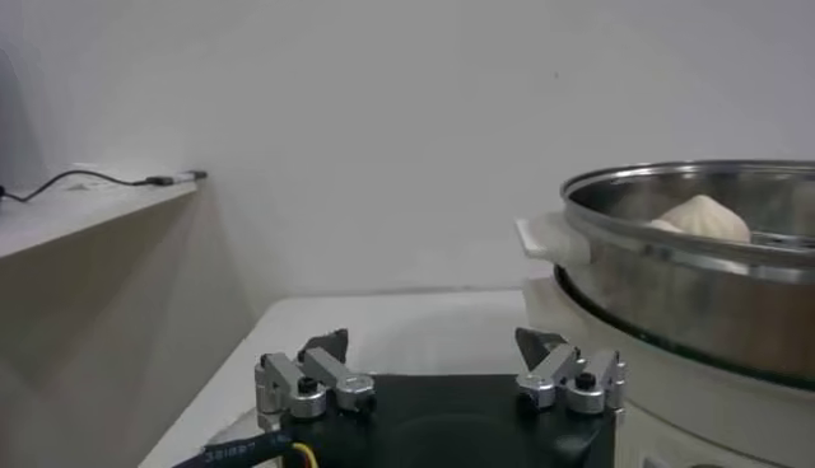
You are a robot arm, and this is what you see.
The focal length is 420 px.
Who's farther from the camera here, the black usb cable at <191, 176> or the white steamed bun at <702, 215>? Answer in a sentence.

Checking the black usb cable at <191, 176> against the white steamed bun at <702, 215>, the farther from the camera turns out to be the black usb cable.

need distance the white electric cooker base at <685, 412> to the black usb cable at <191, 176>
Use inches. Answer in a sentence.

The direct distance between the white electric cooker base at <685, 412> and the black usb cable at <191, 176> works out to 26.6 in.

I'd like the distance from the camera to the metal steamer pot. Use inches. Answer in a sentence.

The metal steamer pot sits 8.4 in from the camera.

